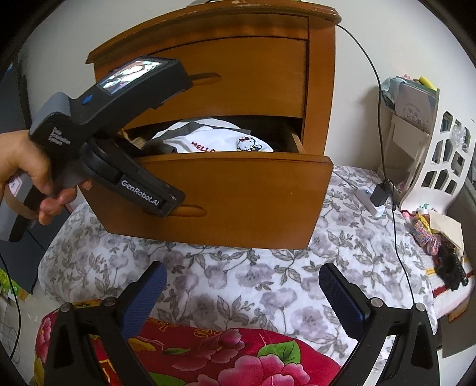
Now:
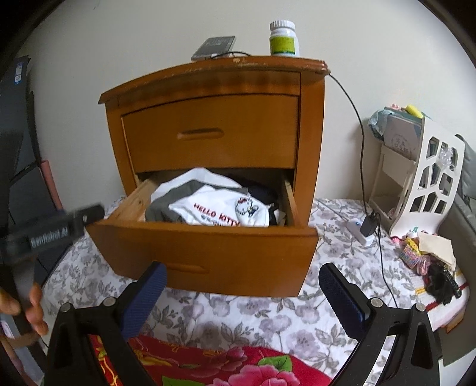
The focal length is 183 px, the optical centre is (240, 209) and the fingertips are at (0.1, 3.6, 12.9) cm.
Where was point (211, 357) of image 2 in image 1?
[202, 340]
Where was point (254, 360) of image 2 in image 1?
[253, 349]
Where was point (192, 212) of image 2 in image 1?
[189, 148]
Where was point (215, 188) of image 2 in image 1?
[215, 128]
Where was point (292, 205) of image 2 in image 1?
[300, 150]
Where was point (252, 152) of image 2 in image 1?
[254, 96]
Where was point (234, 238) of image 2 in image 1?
[235, 163]
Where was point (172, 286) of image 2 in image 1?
[164, 239]
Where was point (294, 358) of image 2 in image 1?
[303, 344]
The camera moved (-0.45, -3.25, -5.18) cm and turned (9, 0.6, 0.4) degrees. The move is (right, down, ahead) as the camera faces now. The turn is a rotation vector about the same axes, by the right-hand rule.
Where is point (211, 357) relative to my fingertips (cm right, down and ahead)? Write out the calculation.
Match in image 1: (202, 340)
Lens distortion: too large to triangulate
Depth by eye: about 23.2 cm
Right of the camera: about -5.1 cm
Down from the camera: about 25.4 cm
From the fingertips = (right, down, depth) - fingertips = (-5.1, 25.4, 23.2) - (0.1, 3.6, 12.9) = (-5.2, 21.8, 10.3) cm
Between the fingers? no
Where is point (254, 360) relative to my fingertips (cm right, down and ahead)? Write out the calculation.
Match in image 1: (253, 349)
Lens distortion: too large to triangulate
Depth by eye: about 16.9 cm
Right of the camera: about 1.7 cm
Down from the camera: about 18.8 cm
From the fingertips = (right, down, depth) - fingertips = (1.7, 18.8, 16.9) - (0.1, 3.6, 12.9) = (1.6, 15.2, 4.0) cm
Between the fingers? no
